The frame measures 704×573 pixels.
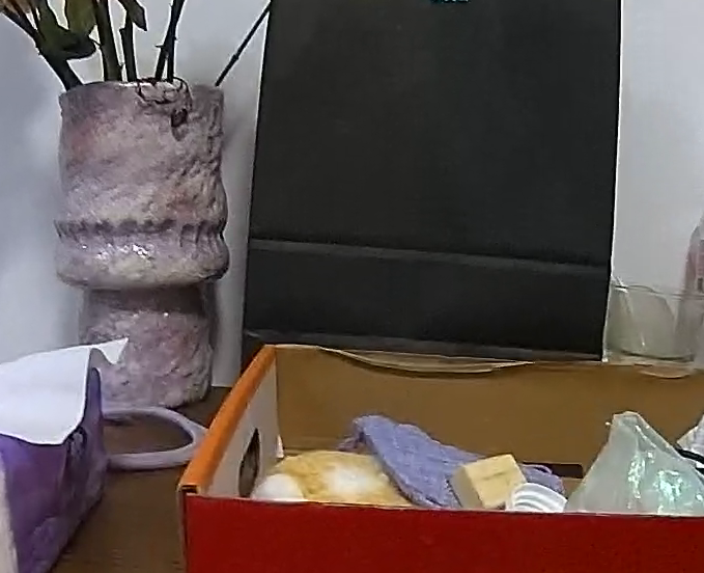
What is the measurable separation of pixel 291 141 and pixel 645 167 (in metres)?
0.311

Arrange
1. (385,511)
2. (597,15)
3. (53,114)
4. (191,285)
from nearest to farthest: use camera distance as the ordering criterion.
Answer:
1. (385,511)
2. (597,15)
3. (191,285)
4. (53,114)

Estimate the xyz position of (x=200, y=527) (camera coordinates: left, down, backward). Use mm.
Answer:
(47, 73, -226)

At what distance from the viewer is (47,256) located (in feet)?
2.200

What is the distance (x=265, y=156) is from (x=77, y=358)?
0.251 metres

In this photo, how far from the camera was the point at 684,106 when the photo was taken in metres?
0.630

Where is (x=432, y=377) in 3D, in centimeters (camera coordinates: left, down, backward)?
(-4.7, 5.3, -45.1)

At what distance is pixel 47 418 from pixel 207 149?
0.307 meters

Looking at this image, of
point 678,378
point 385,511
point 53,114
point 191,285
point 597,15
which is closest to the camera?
point 385,511

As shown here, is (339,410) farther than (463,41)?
No

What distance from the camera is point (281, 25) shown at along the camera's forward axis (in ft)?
1.756

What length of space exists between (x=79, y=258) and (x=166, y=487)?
0.202 metres

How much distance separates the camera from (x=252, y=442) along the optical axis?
1.197 ft

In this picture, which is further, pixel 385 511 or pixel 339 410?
pixel 339 410

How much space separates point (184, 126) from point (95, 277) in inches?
4.92

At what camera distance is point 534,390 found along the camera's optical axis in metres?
0.449

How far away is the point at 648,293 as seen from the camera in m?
0.640

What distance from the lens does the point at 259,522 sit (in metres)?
0.224

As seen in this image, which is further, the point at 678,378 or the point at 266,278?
the point at 266,278

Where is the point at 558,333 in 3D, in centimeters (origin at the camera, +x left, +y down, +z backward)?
(-14.6, 3.1, -53.7)

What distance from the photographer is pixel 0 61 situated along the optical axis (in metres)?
0.656

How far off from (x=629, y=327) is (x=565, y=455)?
208mm

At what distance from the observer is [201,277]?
0.559 metres
